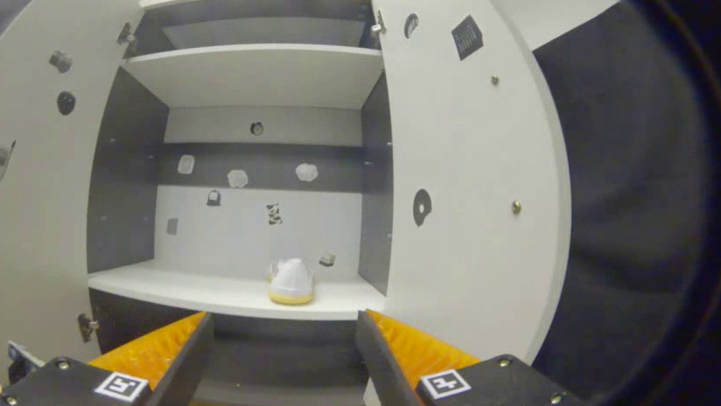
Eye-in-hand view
Please tell me the depth of point (303, 300) as seen from the camera. Use cm. Write numbers in words.
Answer:
Thirty-five centimetres.
distance camera point (408, 13)
Use cm. Write numbers in words.
Answer:
Twenty-eight centimetres.
How far into the scene is point (99, 129), counting from the camera in cm? Write numbers in words.
Answer:
Twenty-eight centimetres.
Give an estimate of the distance between point (303, 300) and point (74, 106). Use cm. Write numbers in words.
Answer:
Forty-six centimetres.
I need to know: is point (465, 258) nearer the camera than point (270, 67) is? Reply YES or NO.
Answer:
YES.
